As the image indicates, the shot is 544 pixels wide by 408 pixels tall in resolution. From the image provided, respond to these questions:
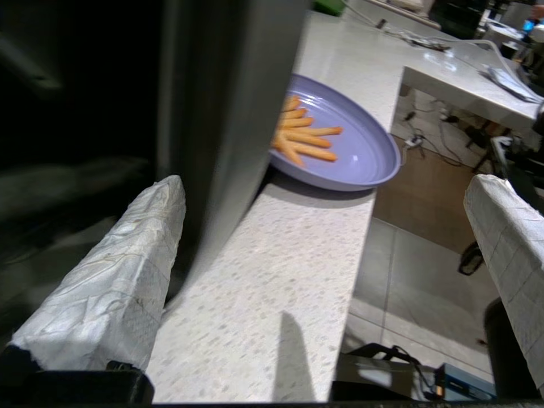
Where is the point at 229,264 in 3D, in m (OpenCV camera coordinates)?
(-0.029, 0.042, 0.261)

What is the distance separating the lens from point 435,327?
1292mm

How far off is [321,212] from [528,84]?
87.9cm

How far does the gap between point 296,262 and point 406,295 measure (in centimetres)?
121.4

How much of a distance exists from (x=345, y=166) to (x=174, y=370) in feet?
0.859

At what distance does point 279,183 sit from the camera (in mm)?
342

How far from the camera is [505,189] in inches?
4.27

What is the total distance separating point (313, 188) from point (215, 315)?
0.542ft

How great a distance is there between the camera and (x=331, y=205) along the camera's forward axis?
342 mm

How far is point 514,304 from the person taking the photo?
92 mm

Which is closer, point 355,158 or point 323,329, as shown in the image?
point 323,329

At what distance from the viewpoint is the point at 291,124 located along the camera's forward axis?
39.5cm

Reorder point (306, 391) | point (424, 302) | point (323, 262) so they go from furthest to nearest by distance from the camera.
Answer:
point (424, 302) > point (323, 262) > point (306, 391)

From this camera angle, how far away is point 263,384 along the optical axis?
0.205 meters

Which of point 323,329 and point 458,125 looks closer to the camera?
point 323,329

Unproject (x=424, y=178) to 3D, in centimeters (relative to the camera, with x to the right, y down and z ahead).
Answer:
(84.0, -13.9, 200.8)

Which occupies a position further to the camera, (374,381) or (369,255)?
(369,255)

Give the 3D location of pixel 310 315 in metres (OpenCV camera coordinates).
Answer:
(0.026, 0.074, 0.246)

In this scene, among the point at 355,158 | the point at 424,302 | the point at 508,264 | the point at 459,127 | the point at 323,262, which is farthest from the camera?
the point at 459,127

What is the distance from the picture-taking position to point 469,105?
0.759 metres

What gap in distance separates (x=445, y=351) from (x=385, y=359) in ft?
1.342

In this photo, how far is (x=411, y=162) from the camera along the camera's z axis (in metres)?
2.104

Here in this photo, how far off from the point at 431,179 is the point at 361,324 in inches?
45.45
